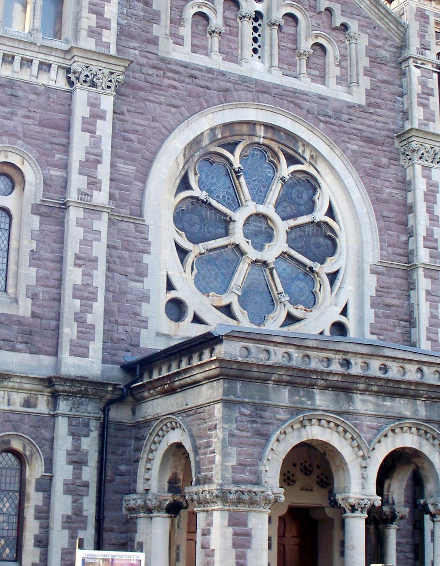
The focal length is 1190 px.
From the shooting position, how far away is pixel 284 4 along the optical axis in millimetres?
28949

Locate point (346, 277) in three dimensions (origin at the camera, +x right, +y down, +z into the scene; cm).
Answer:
(295, -13, 2797)

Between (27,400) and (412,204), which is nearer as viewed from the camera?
(27,400)

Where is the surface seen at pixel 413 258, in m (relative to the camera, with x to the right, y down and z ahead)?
(4.61, -0.59, 28.60)

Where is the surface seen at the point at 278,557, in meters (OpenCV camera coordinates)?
(1.20, 5.63, 25.12)

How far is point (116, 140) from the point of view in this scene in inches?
1016

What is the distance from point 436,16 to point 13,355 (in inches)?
578

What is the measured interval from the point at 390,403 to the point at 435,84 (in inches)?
438

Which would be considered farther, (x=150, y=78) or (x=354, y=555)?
(x=150, y=78)

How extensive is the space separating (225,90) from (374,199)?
4.54 meters

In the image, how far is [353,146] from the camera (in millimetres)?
28847

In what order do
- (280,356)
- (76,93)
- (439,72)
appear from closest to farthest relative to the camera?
(280,356) < (76,93) < (439,72)

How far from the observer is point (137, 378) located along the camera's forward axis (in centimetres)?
2394

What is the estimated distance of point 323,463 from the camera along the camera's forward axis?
25153mm

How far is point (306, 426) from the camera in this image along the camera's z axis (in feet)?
69.3

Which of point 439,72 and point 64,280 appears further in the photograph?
point 439,72

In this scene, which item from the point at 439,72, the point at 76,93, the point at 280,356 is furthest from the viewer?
the point at 439,72

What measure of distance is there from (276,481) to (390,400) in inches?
112

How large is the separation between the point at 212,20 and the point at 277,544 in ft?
39.1

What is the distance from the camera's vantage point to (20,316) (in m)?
23.8

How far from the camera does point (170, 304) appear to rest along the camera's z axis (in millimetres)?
25827

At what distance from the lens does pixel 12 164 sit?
80.1 ft

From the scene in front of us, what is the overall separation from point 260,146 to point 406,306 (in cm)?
513
